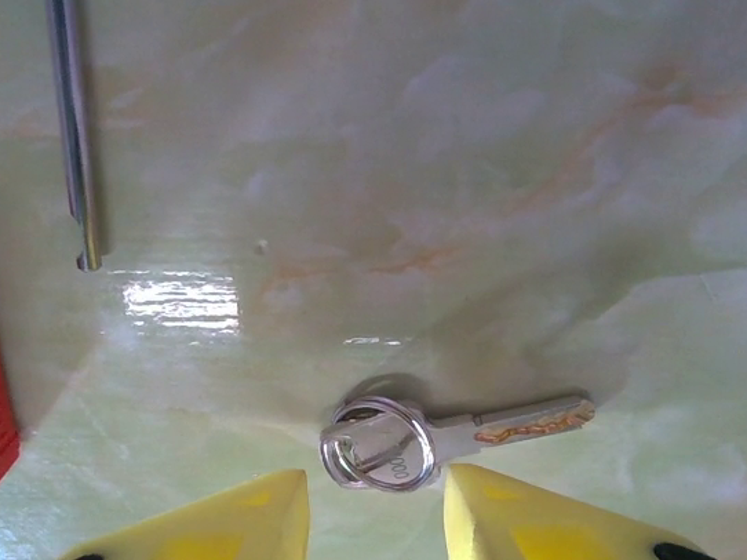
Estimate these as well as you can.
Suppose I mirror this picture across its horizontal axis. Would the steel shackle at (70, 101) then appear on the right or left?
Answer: left
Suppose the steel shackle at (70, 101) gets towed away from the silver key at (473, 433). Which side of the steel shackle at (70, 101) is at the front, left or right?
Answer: left
